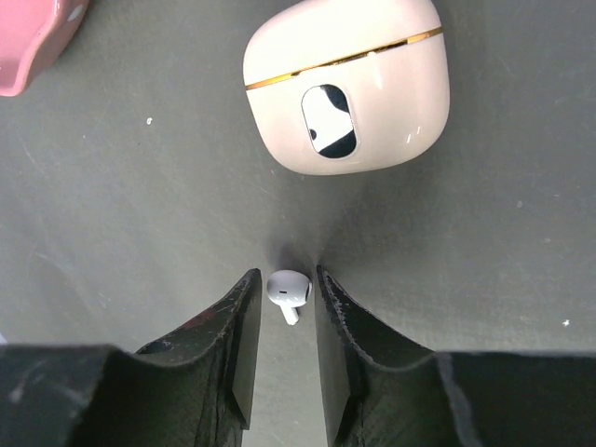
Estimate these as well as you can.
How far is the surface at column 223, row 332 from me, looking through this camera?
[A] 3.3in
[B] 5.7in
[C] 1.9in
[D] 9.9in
[A]
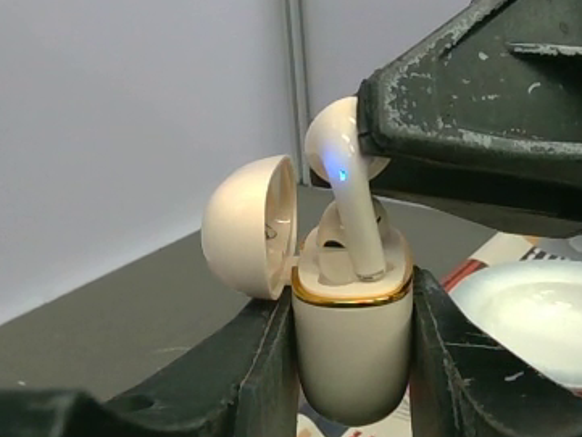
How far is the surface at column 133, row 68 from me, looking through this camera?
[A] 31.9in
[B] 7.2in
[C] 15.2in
[A]
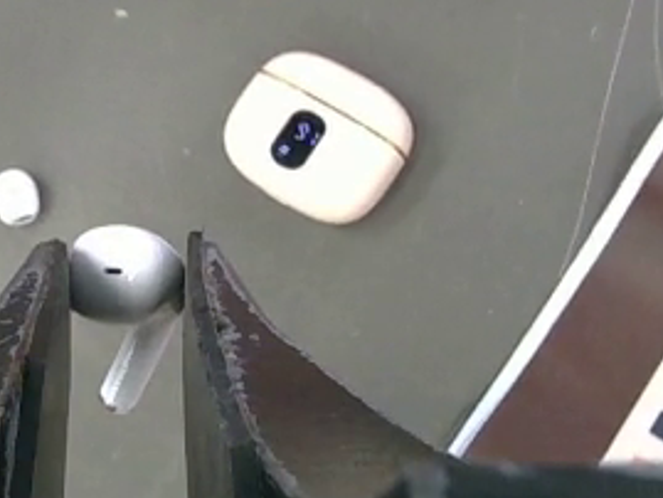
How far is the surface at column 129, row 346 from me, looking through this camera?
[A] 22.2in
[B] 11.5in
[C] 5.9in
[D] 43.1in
[C]
